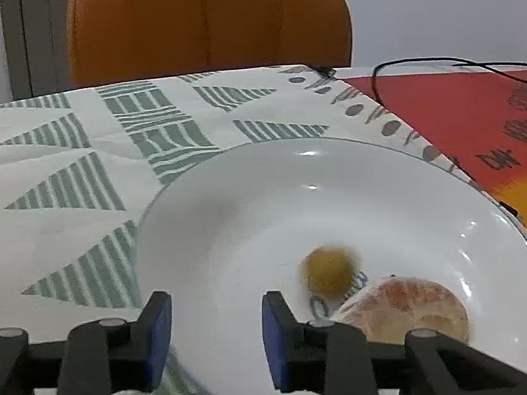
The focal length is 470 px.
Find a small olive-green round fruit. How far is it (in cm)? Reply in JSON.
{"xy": [330, 266], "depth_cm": 22.3}
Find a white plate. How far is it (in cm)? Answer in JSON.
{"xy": [228, 235], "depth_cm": 25.2}
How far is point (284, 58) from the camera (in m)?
0.766
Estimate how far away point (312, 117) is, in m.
0.396
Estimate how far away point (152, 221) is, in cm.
22.4
